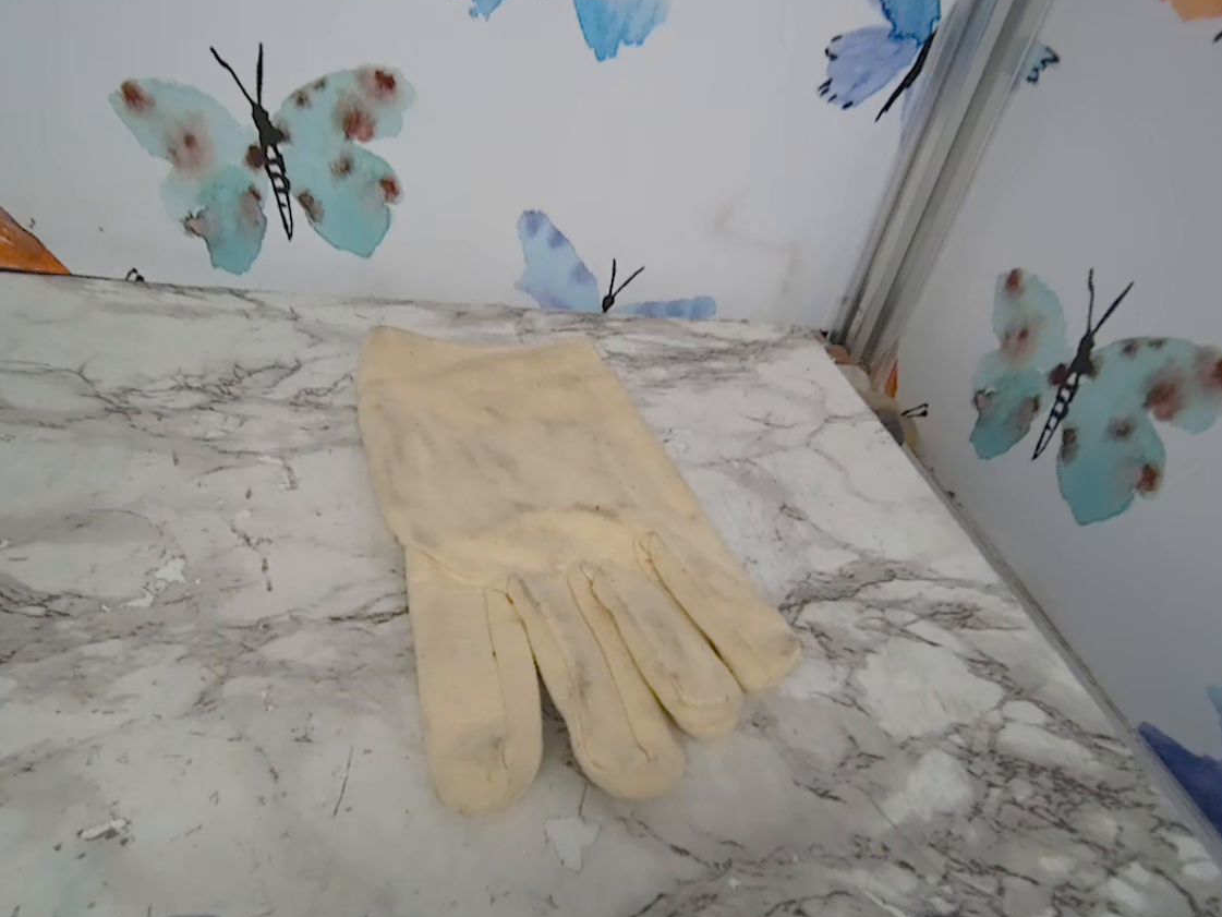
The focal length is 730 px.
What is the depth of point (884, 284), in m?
0.464
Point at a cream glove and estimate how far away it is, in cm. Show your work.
Location: (573, 569)
Edge pixels: (407, 584), (709, 523)
Apparent size = sqrt((709 - 407)**2 + (584 - 523)**2) = 308 px
True size ~ 12.3 cm
Distance from the camera = focal length * true size / apparent size = 730 * 12.3 / 308 = 29.2 cm
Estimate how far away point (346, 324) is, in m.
0.400
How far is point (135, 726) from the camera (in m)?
0.216
